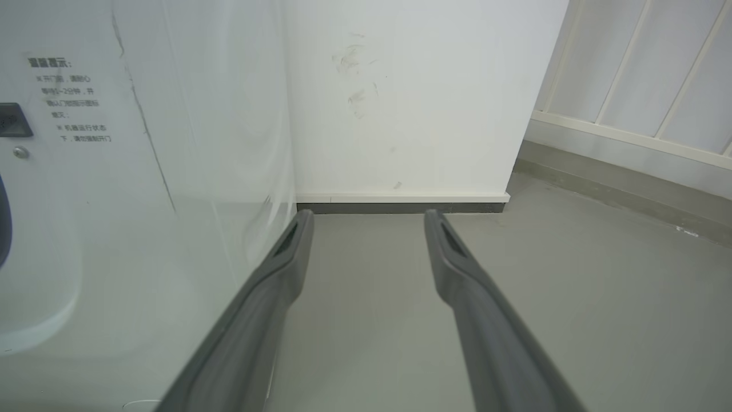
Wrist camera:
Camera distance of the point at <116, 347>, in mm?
around 274 mm
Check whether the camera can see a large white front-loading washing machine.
yes
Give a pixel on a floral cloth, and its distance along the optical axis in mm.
I can't spot any floral cloth.
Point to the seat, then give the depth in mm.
I don't see any seat in this image.
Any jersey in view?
no
